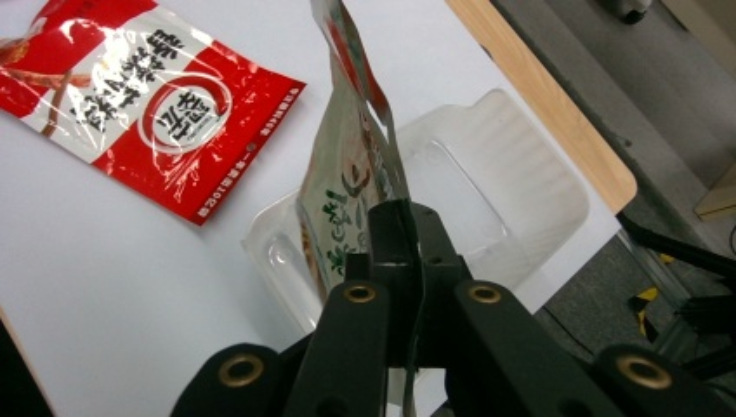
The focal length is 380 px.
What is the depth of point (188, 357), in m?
0.27
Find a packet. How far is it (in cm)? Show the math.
Pixel: (129, 87)
Edges: (30, 28), (252, 155)
Size in the image = √((252 − 30)² + (155 − 28)²) = 256 px
True size ≈ 20.2 cm
Depth = focal length × true size ÷ size in the image = 380 × 20.2 ÷ 256 = 30.0 cm
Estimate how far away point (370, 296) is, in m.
0.07
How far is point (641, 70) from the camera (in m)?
1.47
